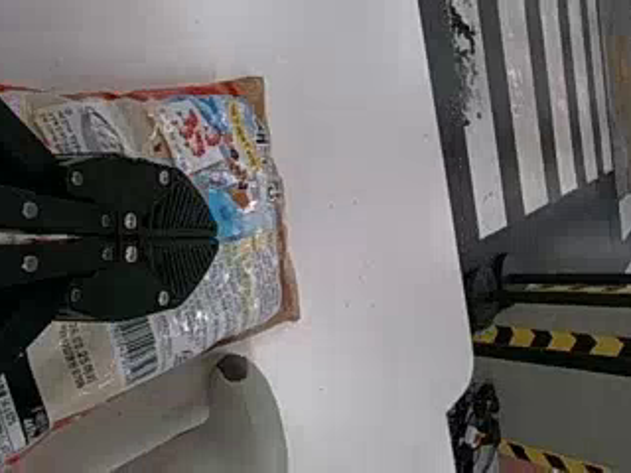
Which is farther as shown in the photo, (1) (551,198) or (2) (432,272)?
(1) (551,198)

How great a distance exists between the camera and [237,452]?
0.703ft

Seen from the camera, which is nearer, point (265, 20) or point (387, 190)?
point (265, 20)

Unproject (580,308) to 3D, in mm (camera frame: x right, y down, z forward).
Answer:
(1456, 396, 2232)

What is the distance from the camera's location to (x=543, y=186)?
121.64 inches

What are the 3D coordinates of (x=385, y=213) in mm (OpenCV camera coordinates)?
(71, -23, 427)

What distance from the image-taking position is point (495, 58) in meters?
2.556

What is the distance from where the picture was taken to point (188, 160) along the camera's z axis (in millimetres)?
218

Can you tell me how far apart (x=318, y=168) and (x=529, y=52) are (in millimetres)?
3333

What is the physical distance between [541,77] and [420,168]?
132.54 inches

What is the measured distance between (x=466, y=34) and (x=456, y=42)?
0.468 feet

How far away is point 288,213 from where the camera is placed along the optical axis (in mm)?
340

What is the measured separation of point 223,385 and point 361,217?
0.700ft

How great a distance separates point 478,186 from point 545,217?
1159 millimetres

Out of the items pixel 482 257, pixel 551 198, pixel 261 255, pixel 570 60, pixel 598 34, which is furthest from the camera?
pixel 598 34

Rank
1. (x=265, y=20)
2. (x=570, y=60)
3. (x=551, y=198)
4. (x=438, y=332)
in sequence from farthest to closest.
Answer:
(x=570, y=60), (x=551, y=198), (x=438, y=332), (x=265, y=20)

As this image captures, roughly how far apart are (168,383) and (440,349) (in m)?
0.326

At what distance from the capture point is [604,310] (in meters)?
2.116

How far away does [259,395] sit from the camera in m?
0.226

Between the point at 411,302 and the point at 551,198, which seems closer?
the point at 411,302

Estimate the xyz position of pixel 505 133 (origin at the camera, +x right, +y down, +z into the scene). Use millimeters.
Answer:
(1202, -655, 2607)

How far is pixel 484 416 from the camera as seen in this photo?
82.92 inches

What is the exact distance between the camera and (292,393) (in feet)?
1.095
